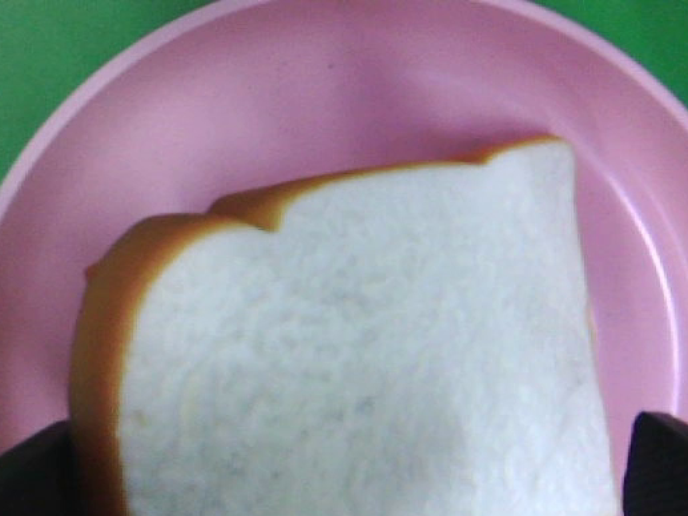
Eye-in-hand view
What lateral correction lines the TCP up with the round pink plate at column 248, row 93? left 2.8 cm
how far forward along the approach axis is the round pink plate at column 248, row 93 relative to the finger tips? 7.3 cm
